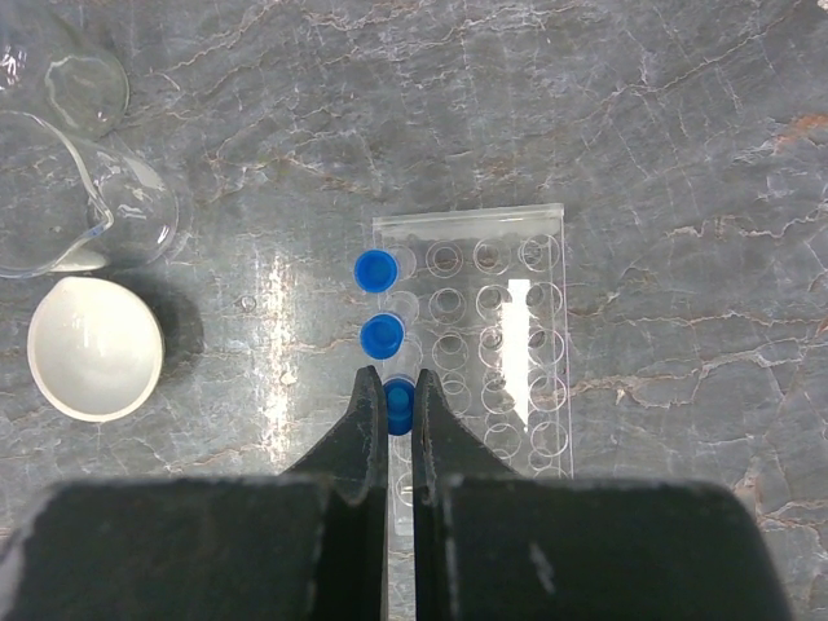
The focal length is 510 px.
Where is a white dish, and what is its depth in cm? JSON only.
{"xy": [96, 342], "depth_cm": 23.6}
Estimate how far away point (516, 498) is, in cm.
3.4
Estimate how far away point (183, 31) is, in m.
0.23
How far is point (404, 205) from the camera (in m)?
0.23
